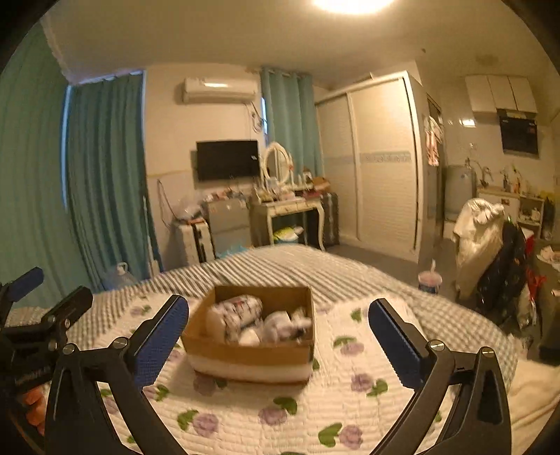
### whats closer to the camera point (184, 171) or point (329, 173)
Point (184, 171).

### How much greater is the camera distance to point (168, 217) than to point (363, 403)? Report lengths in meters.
1.78 m.

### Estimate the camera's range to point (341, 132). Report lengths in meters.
2.49 m.

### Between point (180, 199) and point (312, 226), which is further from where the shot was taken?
Point (312, 226).

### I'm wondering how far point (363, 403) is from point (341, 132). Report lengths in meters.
2.82 m.

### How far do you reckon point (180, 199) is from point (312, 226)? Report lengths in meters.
1.61 m.

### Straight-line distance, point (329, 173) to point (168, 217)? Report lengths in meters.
2.12 m.

